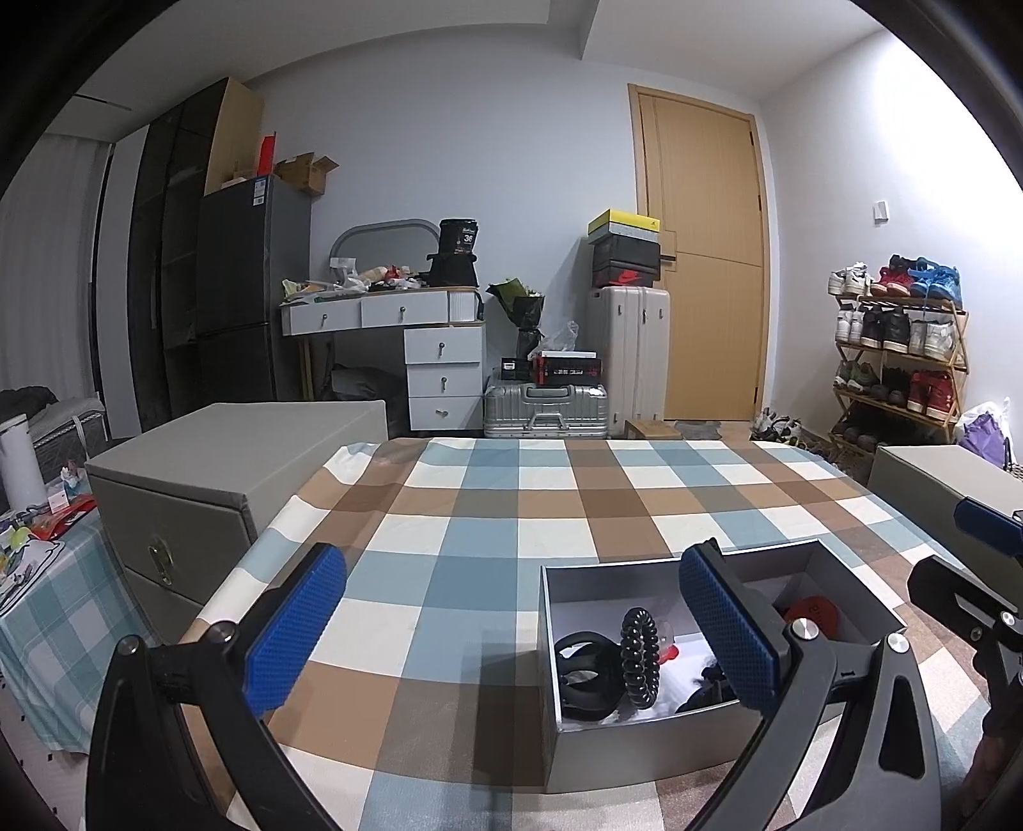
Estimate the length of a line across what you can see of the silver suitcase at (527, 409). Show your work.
Physical span ≈ 47.0 cm
Edges: (484, 408), (607, 411)
Span in the image = √((607 - 484)² + (411 - 408)²) = 123 px
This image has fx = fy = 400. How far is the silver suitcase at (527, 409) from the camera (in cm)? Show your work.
Distance = focal length × physical span / span in the image = 400 × 47.0 / 123 = 152.8 cm
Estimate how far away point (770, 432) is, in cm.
169.2
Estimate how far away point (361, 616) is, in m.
0.227
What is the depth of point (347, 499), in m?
0.389
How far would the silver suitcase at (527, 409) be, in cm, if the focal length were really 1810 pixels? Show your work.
Distance = focal length × physical span / span in the image = 1810 × 47.0 / 123 = 691.6 cm
